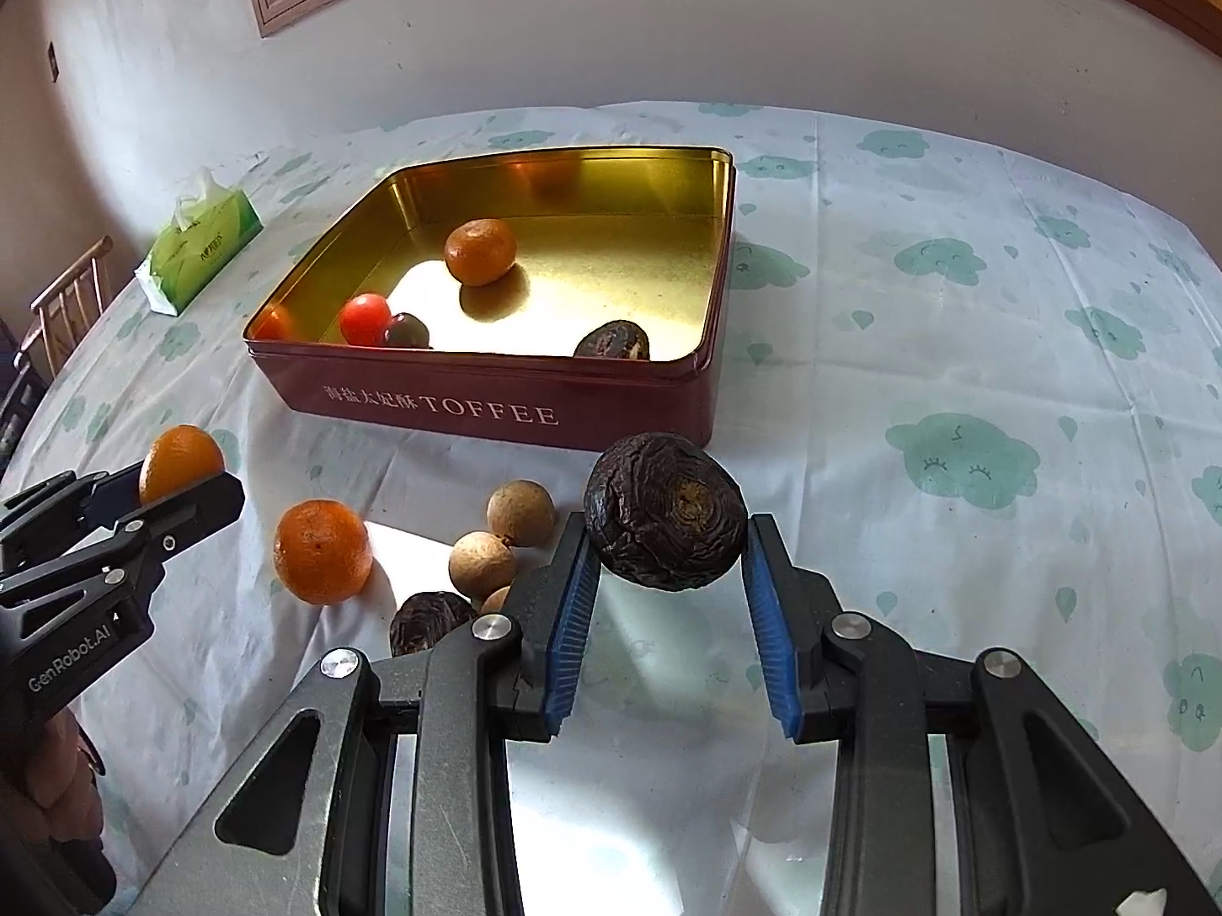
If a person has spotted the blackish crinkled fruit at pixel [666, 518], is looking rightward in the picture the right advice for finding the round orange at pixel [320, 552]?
no

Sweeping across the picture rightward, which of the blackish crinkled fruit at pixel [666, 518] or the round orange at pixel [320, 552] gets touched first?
the round orange

